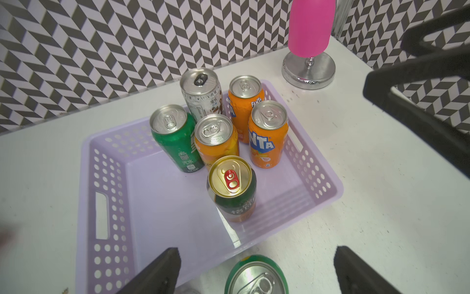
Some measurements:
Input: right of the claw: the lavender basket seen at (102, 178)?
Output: No.
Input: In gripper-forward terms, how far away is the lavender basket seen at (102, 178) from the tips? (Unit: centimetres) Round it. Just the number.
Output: 16
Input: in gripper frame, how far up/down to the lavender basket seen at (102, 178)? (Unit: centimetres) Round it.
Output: down: 6
